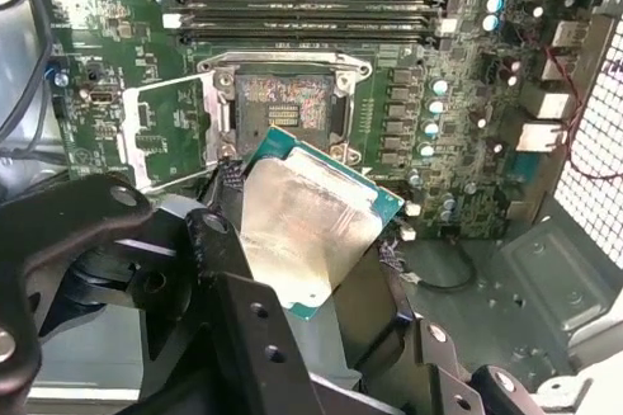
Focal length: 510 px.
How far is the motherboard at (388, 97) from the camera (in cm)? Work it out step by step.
Real size ~ 29.9 cm
Endpoints: (53, 97), (569, 97)
Apparent size = 569 - 53 = 516 px
Distance from the camera = focal length * real size / apparent size = 510 * 29.9 / 516 = 29.6 cm
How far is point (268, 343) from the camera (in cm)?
8.0
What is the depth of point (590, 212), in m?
0.267
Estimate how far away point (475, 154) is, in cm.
32.6
